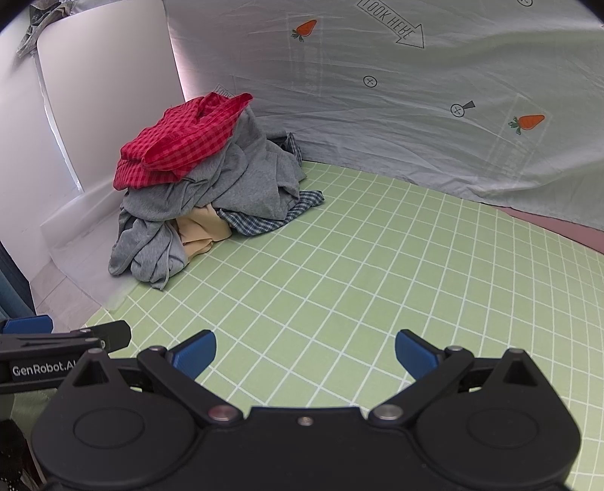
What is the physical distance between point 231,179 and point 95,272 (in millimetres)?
328

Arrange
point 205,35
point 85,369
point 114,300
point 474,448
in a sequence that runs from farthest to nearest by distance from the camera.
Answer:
point 205,35
point 114,300
point 85,369
point 474,448

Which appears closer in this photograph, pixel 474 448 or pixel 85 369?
pixel 474 448

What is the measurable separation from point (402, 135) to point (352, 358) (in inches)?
17.76

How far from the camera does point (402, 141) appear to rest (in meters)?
0.522

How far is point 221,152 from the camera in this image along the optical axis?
41.3cm

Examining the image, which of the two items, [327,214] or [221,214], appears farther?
[327,214]

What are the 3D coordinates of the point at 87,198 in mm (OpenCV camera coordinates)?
(-542, -158, 518)

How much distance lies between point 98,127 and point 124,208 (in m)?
0.320

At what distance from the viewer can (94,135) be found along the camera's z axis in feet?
1.589

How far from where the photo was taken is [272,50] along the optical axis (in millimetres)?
496

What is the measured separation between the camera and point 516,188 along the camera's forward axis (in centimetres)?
41.4

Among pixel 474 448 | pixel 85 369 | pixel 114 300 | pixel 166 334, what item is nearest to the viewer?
pixel 474 448

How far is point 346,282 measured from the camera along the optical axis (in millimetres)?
368

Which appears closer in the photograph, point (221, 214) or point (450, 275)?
point (450, 275)

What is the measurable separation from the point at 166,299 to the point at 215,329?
0.346 feet

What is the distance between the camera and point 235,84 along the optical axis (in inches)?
24.31

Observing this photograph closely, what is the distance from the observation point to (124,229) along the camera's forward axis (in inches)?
16.70

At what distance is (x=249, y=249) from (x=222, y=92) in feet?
1.712

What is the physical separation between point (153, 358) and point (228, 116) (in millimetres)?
423

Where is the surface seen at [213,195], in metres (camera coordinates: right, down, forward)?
(-0.149, -0.104, 0.411)

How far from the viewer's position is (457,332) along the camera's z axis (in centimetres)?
29.4

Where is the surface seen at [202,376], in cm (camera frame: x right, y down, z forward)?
(-12.0, 12.8, 28.5)
